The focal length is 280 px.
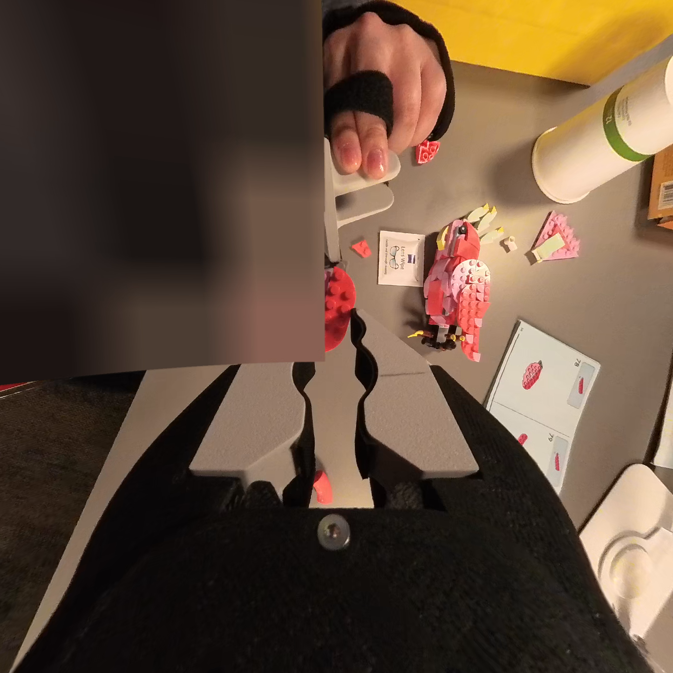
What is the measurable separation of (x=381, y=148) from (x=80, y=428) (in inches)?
43.20

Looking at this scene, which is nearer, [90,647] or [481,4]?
[90,647]

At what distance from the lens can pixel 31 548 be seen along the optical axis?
0.802 metres

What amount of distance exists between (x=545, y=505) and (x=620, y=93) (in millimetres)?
379

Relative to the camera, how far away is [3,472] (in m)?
0.793

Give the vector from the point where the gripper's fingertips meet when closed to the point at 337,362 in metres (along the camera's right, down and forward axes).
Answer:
(0.001, 0.040, 0.133)

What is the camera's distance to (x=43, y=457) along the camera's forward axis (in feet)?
2.665

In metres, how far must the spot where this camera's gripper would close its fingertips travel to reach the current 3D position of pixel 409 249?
0.180

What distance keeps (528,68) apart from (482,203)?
0.159 meters

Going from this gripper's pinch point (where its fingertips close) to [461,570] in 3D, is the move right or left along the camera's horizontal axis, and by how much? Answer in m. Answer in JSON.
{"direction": "right", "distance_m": 0.020}

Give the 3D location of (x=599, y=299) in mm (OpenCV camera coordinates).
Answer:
(320, -45, 344)

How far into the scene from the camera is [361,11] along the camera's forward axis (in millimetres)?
174

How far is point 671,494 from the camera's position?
1.185 feet

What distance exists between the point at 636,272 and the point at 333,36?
0.433 m

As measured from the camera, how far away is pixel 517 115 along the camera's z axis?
1.054 feet

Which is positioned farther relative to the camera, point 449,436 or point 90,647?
point 449,436

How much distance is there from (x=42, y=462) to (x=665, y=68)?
4.512 feet

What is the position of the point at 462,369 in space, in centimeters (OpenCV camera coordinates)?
(13.9, 3.7, 31.2)

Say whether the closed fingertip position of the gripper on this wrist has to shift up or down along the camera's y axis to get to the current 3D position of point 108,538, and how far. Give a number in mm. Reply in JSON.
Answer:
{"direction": "down", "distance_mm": 52}

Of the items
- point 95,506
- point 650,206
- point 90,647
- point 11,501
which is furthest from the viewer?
point 11,501

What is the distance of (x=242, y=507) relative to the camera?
62 mm

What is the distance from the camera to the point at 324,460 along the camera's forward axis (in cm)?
28.5

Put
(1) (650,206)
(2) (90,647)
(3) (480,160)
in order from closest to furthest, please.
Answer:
1. (2) (90,647)
2. (3) (480,160)
3. (1) (650,206)

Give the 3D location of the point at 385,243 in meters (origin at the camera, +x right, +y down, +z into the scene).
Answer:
(0.051, -0.096, 0.292)

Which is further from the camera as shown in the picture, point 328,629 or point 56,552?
point 56,552

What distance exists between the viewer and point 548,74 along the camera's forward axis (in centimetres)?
32.2
